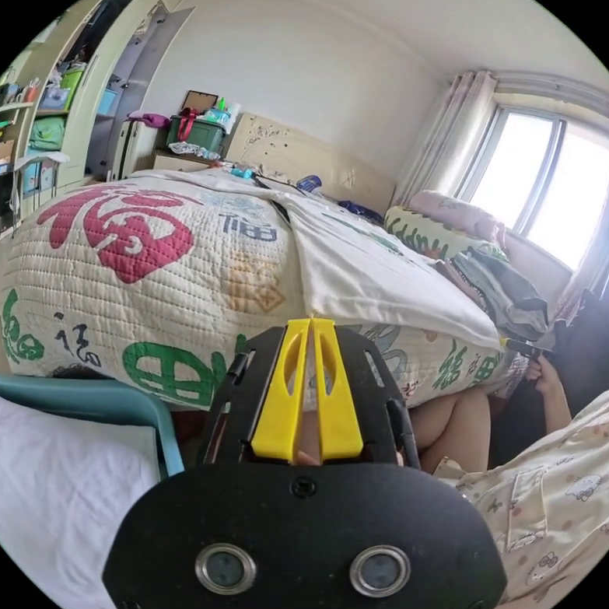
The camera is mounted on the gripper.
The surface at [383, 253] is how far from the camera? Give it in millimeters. Close to 741 mm.
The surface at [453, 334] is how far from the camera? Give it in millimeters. Close to 536 mm.
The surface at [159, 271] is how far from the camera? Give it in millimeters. Close to 293 mm.
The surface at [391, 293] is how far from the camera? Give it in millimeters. Close to 443 mm.
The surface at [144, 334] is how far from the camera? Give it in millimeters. Close to 280 mm.
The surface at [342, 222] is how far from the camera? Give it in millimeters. Close to 1063 mm.
